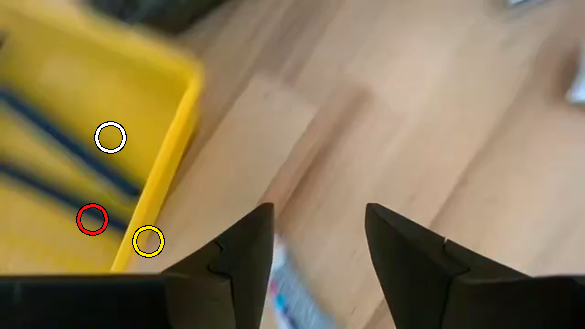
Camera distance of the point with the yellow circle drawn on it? 16.8 cm, roughly.
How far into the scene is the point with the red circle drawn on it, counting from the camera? That's 16.2 cm.
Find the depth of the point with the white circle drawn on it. Close to 16.3 cm.
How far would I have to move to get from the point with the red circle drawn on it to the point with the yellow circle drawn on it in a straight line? That's roughly 3.2 cm.
